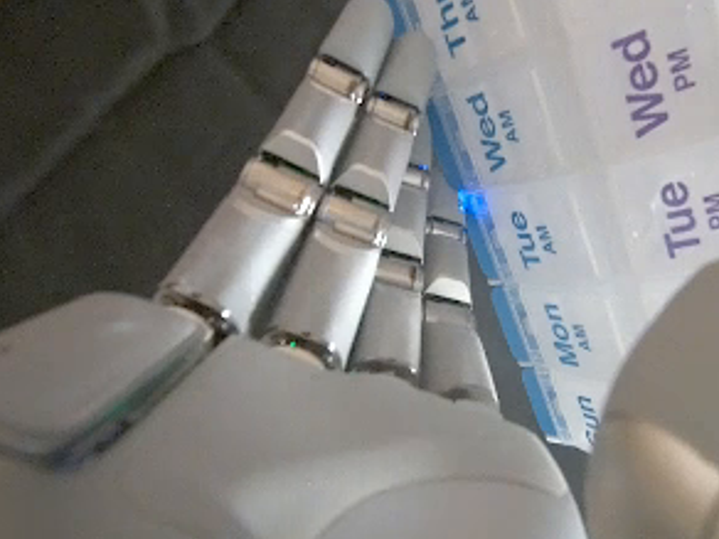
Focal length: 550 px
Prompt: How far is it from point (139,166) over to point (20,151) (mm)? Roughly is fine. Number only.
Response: 87

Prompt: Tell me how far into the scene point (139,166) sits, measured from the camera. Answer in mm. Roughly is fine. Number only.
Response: 497

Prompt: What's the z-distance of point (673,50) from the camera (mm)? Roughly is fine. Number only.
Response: 101

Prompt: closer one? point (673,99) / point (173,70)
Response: point (673,99)

